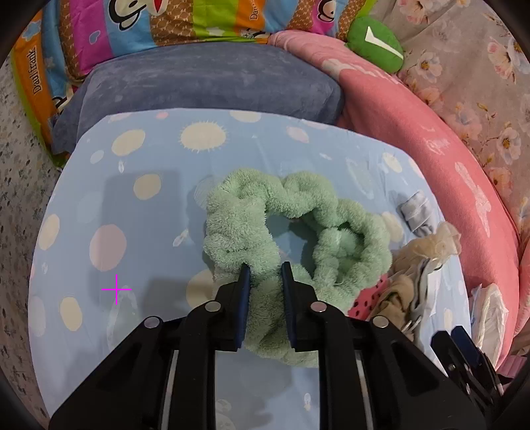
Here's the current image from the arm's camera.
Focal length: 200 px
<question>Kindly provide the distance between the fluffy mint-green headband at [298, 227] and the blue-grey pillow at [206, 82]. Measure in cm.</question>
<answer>33.7 centimeters.</answer>
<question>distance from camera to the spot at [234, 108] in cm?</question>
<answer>38.3 centimeters.</answer>
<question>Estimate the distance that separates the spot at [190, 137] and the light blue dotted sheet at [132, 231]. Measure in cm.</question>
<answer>14.3 centimeters.</answer>
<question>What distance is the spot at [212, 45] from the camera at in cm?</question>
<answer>49.6 centimeters.</answer>
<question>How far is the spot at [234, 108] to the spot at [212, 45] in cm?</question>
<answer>38.6 centimeters.</answer>
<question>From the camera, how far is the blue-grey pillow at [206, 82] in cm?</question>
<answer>32.9 centimeters.</answer>
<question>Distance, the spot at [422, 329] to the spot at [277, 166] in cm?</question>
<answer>24.1 centimeters.</answer>
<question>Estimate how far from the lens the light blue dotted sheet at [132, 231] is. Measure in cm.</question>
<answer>16.5 centimeters.</answer>
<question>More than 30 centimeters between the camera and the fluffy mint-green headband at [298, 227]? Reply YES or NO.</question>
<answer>NO.</answer>
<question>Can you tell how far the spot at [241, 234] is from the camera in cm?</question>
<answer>11.6 centimeters.</answer>
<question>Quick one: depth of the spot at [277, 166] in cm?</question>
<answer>24.2 centimeters.</answer>
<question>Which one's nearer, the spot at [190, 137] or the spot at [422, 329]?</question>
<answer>The spot at [422, 329].</answer>
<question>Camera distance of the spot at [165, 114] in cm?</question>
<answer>25.7 centimeters.</answer>
